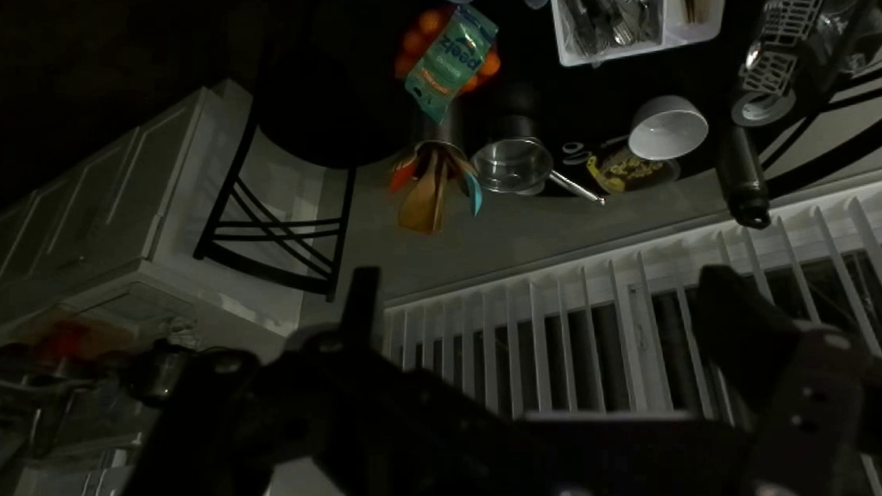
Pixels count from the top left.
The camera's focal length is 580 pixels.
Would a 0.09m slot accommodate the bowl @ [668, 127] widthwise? Nope
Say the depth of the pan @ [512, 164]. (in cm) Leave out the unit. 148.1
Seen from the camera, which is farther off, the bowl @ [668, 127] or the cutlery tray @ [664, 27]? bowl
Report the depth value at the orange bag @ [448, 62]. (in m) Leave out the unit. 1.191
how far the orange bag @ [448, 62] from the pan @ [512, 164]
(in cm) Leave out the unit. 37.9
